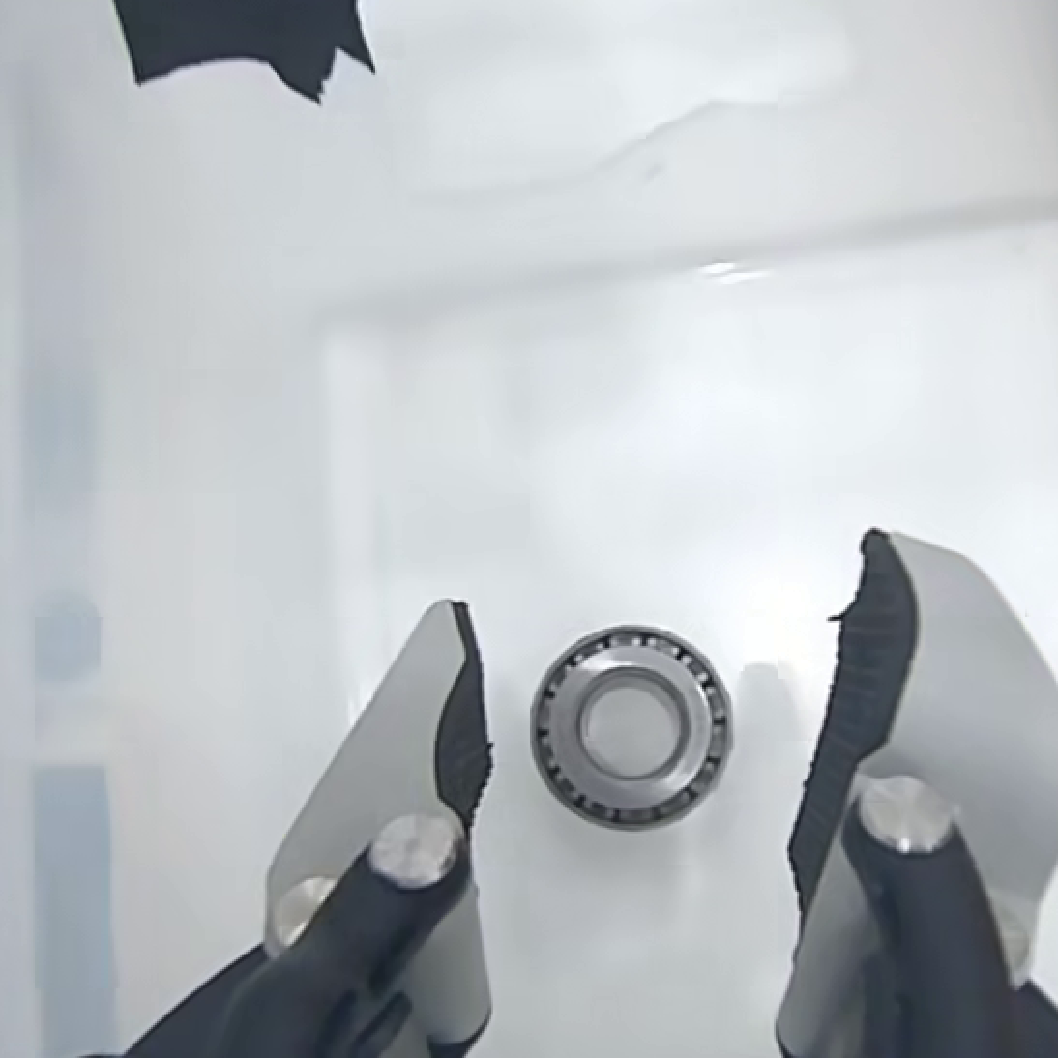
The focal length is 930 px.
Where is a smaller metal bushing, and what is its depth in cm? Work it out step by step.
Pixel: (631, 714)
Opposite edges: (631, 627), (631, 828)
Size in the image = 828 - 627 = 201 px
Actual size ≈ 3.8 cm
Distance from the camera = focal length * actual size / size in the image = 930 * 3.8 / 201 = 17.6 cm
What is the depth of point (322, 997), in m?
0.074
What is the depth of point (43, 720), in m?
0.102
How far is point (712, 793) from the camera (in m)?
0.184
